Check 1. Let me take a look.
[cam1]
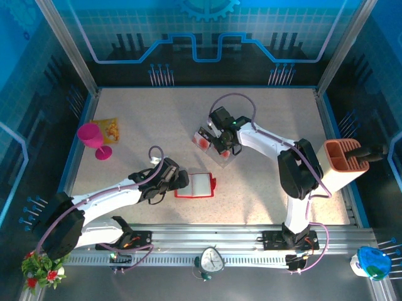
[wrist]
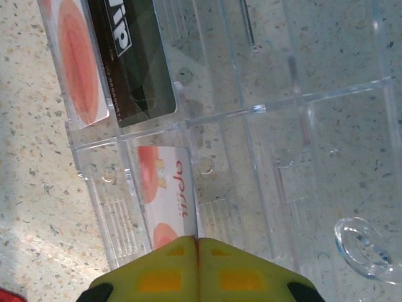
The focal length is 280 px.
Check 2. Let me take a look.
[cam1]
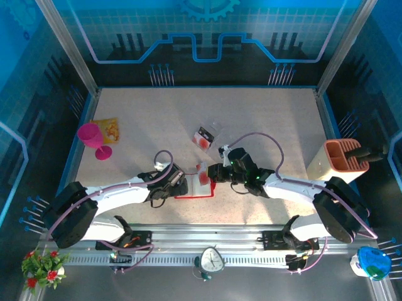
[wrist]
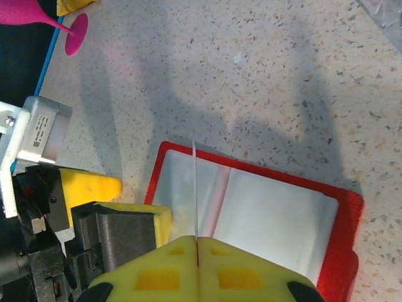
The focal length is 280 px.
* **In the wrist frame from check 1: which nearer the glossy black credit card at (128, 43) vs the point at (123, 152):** glossy black credit card at (128, 43)
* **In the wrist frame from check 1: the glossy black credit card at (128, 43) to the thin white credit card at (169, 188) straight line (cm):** 5.5
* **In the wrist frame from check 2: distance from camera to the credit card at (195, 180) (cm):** 21.1
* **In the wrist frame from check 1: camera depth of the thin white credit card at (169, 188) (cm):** 10.9
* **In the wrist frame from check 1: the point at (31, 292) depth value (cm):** 15.7
